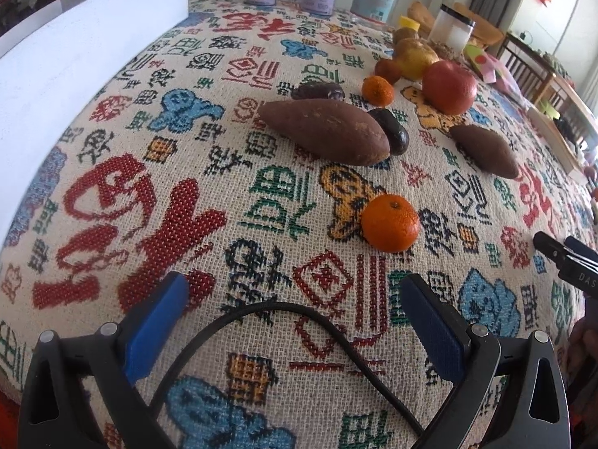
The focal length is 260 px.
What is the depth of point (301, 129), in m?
0.157
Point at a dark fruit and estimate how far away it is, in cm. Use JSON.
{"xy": [390, 125], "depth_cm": 16.5}
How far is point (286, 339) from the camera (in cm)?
10.7
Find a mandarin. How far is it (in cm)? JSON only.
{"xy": [391, 222], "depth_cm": 12.6}
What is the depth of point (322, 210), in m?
0.151
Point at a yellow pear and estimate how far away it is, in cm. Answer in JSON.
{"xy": [415, 54], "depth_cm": 25.2}
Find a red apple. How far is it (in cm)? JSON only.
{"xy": [449, 87], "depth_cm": 22.2}
